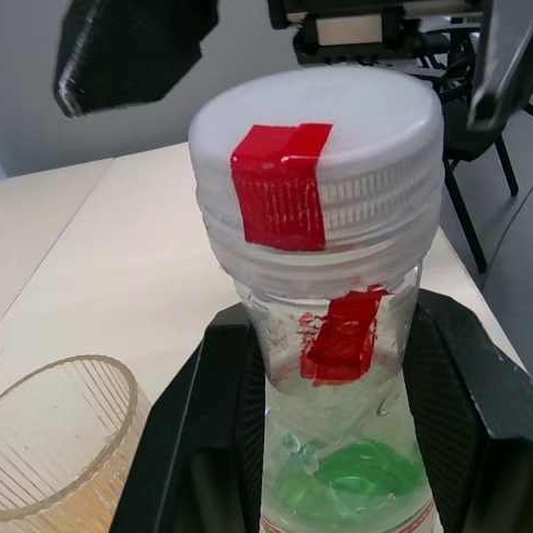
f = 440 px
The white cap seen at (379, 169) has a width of 0.034 meters.
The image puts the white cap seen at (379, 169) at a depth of 0.054 meters.
